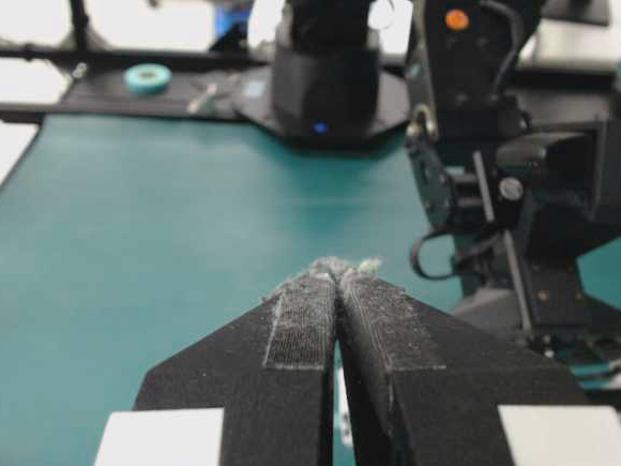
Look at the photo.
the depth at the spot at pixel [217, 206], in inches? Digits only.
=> 25.0
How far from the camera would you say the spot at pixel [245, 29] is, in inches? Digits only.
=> 36.5
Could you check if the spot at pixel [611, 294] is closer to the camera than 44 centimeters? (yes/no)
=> No
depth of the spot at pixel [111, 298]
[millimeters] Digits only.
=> 529
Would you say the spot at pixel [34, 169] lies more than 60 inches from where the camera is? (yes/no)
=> No
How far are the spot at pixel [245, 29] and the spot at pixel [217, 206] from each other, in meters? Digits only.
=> 0.381
